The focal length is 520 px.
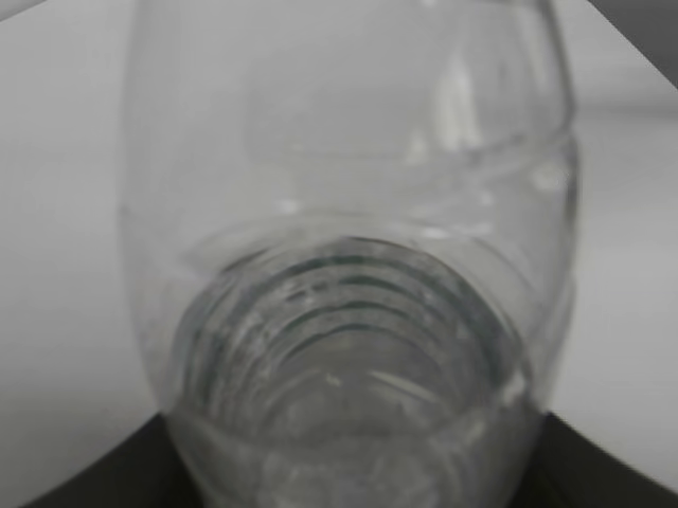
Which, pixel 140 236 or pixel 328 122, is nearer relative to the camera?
pixel 140 236

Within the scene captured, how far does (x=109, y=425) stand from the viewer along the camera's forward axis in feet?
0.540

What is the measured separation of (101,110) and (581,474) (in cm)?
34.3

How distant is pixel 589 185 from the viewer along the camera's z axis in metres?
0.281

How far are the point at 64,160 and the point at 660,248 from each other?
0.306 metres

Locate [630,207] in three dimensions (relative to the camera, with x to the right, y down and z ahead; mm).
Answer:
(147, -15, 266)

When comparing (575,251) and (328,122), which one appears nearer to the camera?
(575,251)

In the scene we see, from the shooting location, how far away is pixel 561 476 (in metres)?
0.071

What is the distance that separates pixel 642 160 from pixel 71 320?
0.305 meters

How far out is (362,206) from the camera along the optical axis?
274 millimetres

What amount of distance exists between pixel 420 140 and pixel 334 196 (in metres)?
0.081

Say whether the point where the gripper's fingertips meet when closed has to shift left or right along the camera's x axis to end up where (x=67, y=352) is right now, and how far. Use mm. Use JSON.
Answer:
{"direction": "left", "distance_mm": 99}

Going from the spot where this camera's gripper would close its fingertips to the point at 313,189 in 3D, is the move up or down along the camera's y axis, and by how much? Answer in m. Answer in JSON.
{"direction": "up", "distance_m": 0.061}

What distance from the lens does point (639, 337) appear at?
0.199 metres

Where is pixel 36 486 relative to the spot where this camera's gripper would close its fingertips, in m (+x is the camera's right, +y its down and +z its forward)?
(-0.089, 0.036, 0.029)

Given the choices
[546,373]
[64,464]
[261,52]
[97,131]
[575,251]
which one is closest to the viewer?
[64,464]

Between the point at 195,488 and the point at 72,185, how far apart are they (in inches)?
8.92

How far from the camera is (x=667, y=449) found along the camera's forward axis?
164 millimetres

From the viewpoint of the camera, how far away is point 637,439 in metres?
0.166

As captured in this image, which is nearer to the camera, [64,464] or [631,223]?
[64,464]

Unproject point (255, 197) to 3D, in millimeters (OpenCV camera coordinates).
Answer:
(-44, -21, 278)

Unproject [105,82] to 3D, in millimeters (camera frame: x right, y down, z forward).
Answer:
(-166, -110, 373)

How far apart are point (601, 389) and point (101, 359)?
0.173m

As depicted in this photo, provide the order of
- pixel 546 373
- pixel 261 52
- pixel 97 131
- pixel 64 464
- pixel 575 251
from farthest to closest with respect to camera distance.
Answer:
pixel 261 52
pixel 97 131
pixel 575 251
pixel 546 373
pixel 64 464

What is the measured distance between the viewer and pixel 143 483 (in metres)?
0.071

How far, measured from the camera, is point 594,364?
188 mm

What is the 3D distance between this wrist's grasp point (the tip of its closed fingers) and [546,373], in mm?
102
